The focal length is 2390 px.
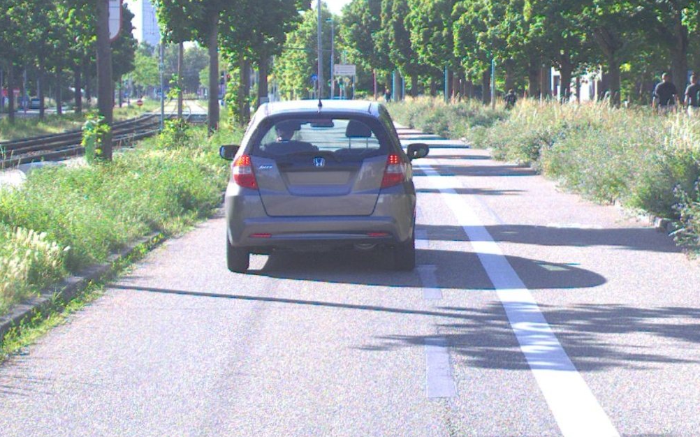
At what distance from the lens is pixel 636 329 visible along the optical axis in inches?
622

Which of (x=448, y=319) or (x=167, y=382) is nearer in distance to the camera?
(x=167, y=382)

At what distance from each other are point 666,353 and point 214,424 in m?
3.59

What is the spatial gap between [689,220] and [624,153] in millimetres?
12076

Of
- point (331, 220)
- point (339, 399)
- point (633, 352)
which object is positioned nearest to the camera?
point (339, 399)

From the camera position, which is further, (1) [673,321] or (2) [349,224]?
(2) [349,224]

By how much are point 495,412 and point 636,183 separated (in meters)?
20.0

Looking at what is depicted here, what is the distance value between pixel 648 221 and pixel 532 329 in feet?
41.6

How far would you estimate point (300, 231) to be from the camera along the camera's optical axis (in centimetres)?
2015

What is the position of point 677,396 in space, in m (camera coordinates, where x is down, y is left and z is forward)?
(0.91, -1.68, 12.22)

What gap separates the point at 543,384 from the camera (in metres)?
12.9

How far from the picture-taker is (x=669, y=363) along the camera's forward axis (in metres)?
13.7

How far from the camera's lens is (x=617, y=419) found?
11438 mm

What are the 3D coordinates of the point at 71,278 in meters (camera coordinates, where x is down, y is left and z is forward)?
(0.46, 2.16, 18.71)

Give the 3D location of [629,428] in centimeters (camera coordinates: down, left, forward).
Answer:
(97, -129, 1110)

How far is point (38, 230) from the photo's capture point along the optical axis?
1893 centimetres

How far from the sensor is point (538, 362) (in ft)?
45.7

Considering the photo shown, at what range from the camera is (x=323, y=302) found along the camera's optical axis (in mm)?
18058

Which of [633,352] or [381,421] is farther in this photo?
[633,352]

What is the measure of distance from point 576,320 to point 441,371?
3.11m

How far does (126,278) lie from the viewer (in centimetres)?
2023

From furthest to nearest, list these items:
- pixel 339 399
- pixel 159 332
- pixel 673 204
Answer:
pixel 673 204
pixel 159 332
pixel 339 399

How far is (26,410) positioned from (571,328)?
192 inches
